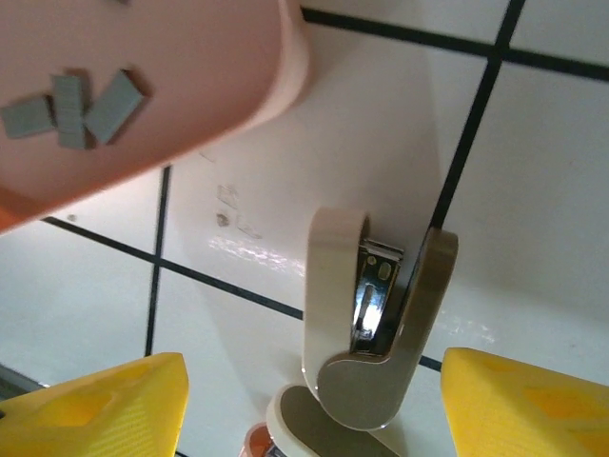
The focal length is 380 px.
(1) Out of the stapler at (x=328, y=276) and pixel (x=66, y=327), which one is the farther away?
Solution: pixel (x=66, y=327)
(2) Out of the pink tray at (x=191, y=57) and pixel (x=569, y=110), which one is the farther away?
Solution: the pink tray at (x=191, y=57)
(3) Out of pixel (x=167, y=238) and pixel (x=305, y=29), which one is the farther away?
Solution: pixel (x=167, y=238)
(4) Checking: how far is pixel (x=392, y=99) from my camera right now (millimeters)?
Solution: 114 millimetres
(5) distance from the pink tray at (x=191, y=57) to the stapler at (x=328, y=276) (millimeters)?
Solution: 87 millimetres
(6) What's the distance from my viewpoint to pixel (x=180, y=112) (millimeters)?
Solution: 133 millimetres
(7) Estimate, in the real 3D scene, the distance from pixel (x=66, y=327) to pixel (x=392, y=99). Report lengths in millimeters.
Solution: 184 millimetres
